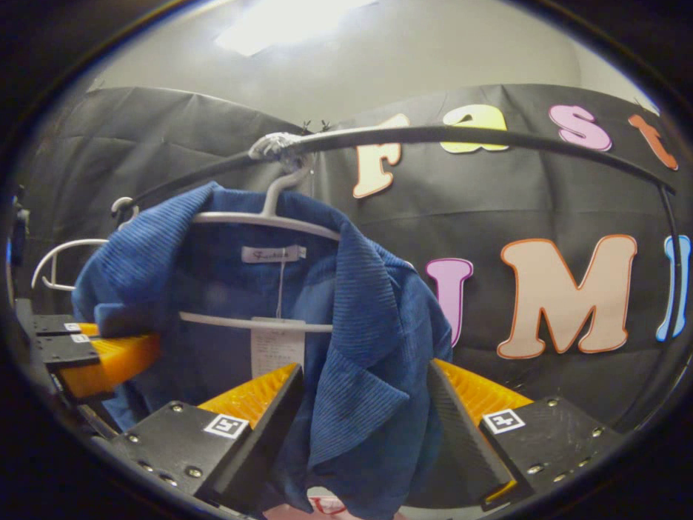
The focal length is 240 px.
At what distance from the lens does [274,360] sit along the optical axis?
0.556ft

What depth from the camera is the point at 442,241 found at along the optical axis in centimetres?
55.8

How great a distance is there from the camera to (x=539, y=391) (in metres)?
0.31

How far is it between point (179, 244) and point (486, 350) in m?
0.60

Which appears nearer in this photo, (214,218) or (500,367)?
(214,218)

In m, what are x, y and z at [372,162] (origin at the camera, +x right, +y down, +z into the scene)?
(0.089, -0.397, 0.768)

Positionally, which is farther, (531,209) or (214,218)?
(531,209)

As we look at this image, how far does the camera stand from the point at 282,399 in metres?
0.10

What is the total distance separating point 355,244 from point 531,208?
1.619 ft

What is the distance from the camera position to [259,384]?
10.6 centimetres

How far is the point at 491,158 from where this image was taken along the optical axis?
49.1cm

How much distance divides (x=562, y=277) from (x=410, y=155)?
60.0 centimetres

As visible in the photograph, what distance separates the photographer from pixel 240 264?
184 mm

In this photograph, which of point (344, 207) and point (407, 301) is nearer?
point (407, 301)

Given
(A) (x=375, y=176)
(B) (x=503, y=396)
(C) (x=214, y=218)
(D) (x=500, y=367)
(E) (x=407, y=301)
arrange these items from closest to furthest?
(B) (x=503, y=396)
(C) (x=214, y=218)
(E) (x=407, y=301)
(D) (x=500, y=367)
(A) (x=375, y=176)

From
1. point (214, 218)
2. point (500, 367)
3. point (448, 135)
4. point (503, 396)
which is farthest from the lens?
point (500, 367)

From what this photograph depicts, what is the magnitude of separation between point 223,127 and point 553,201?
110.7cm

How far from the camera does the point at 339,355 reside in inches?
6.80

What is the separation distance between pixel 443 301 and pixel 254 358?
486mm

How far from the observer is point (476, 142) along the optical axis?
149 mm

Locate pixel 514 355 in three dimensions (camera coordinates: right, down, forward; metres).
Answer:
(0.381, 0.248, 0.387)

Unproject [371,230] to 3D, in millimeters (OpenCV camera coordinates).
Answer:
(77, -105, 726)

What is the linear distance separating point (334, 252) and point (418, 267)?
44.5cm
